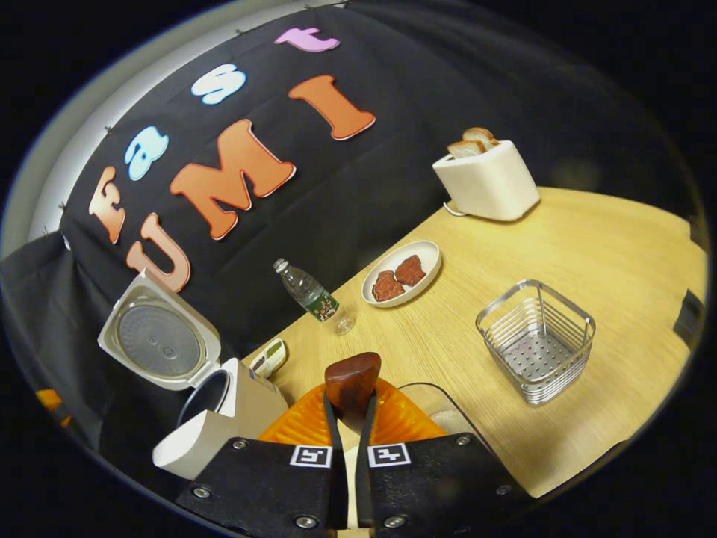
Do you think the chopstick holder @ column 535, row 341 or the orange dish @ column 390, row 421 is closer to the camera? orange dish
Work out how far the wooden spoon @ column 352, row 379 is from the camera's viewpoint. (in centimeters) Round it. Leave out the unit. 10
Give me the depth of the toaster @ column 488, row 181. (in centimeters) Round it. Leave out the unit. 36
